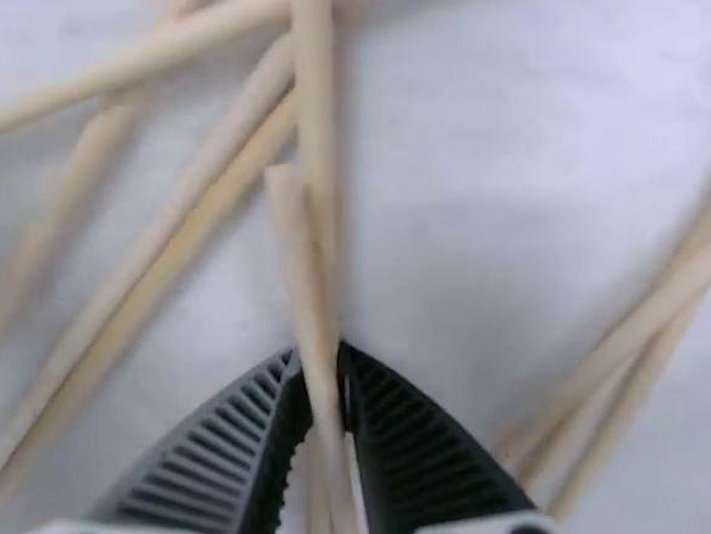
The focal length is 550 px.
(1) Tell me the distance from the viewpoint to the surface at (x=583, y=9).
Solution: 10.3 centimetres
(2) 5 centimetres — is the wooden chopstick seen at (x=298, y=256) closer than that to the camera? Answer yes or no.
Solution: no
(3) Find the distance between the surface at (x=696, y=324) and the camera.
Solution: 13.1 centimetres
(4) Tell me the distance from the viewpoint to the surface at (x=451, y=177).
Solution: 11.7 centimetres
